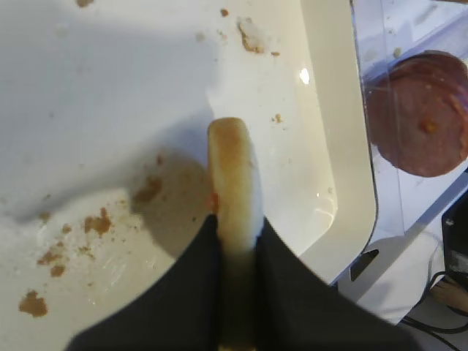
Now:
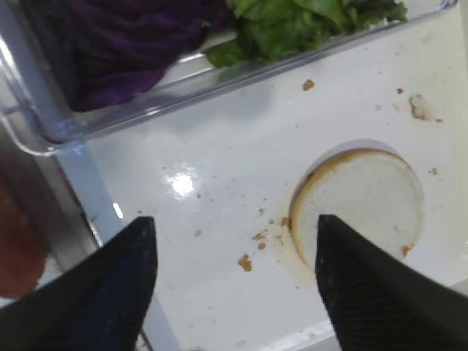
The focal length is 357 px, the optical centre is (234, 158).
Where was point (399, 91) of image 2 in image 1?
[224, 12]
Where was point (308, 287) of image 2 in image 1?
hidden
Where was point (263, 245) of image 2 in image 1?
[62, 265]
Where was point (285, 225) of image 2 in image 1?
[92, 229]
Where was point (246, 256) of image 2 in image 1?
[35, 290]
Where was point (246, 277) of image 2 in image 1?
[43, 321]
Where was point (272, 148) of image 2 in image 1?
[40, 107]
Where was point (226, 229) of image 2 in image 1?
out of view
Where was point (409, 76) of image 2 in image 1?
out of view
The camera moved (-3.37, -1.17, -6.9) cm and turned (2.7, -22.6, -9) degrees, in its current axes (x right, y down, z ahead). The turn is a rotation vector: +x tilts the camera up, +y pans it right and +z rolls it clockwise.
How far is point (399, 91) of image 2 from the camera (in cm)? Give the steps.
Same point in image 1: (224, 12)
Lens distortion: small
Corrected for the turn = (224, 12) rotated by (-2.7, 22.6, 9) degrees = (393, 32)
Shift in y = 32 - 91 = -59 px
Pixels from centre = 32 - 158 = -126 px
Depth = (focal length * move down - pixels from centre * move ahead) / shift = (357 * (-1.17) - (-126) * (-6.9)) / (-59) = (-417.69 - 869.4) / (-59) = -1287.09 / (-59) = 21.8 cm
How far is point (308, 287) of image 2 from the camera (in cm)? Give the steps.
Same point in image 1: hidden, so can't triangulate
Depth ≈ 24.6 cm
